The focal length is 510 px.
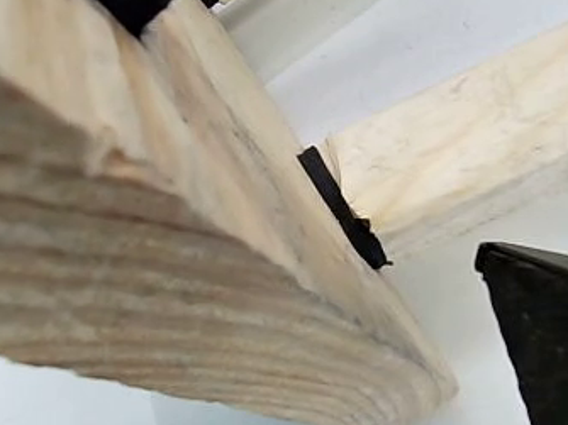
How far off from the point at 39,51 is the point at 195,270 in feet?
0.089

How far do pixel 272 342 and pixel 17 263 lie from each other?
0.038 metres

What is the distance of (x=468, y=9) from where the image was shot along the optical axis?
0.624 feet

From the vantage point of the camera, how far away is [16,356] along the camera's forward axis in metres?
0.061

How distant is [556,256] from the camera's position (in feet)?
0.288

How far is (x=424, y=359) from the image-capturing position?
4.25 inches

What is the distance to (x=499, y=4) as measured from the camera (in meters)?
0.185

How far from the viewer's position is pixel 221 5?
0.810ft

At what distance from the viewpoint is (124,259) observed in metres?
0.053

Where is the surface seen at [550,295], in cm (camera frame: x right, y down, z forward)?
(3.9, 1.2, 7.8)

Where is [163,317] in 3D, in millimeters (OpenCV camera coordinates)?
(-15, 13, 61)

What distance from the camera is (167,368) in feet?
0.230

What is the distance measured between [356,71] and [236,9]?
8.2 cm

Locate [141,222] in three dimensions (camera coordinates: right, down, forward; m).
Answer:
(-0.014, 0.001, 0.050)

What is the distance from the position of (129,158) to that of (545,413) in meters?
0.072

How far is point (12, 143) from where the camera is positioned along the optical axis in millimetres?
40

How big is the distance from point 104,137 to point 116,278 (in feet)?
0.057
